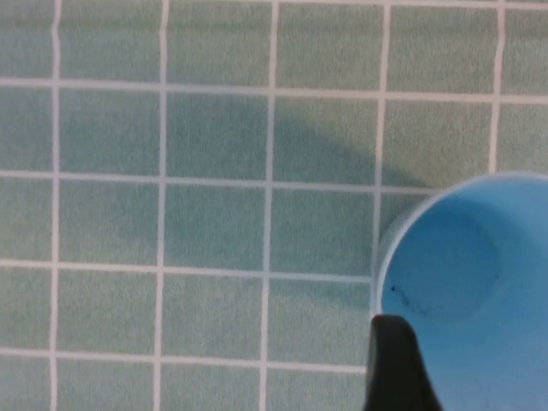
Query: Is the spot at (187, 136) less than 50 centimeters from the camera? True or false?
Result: true
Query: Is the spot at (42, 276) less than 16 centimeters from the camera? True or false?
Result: false
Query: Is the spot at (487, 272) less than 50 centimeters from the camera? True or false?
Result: true
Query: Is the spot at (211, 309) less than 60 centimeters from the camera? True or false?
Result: true
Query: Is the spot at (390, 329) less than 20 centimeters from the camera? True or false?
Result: true
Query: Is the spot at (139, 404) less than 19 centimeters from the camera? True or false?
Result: false
